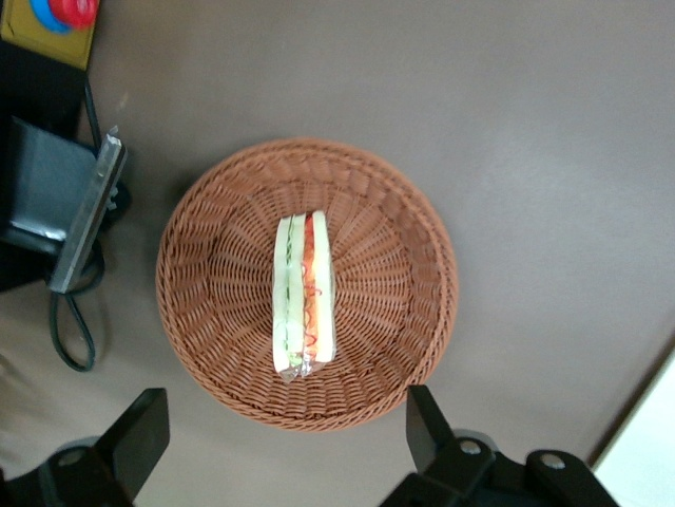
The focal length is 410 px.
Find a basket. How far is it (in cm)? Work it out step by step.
Location: (390, 242)
Endpoints: (157, 284), (457, 284)
Size in pixels = 457 - 157 = 300 px
Physical size ≈ 29.0 cm
Distance from the camera = focal length · physical size / size in pixels = 410 · 29.0 / 300 = 39.6 cm
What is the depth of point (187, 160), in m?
0.429
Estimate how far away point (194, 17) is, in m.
0.399
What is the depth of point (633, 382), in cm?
45.3
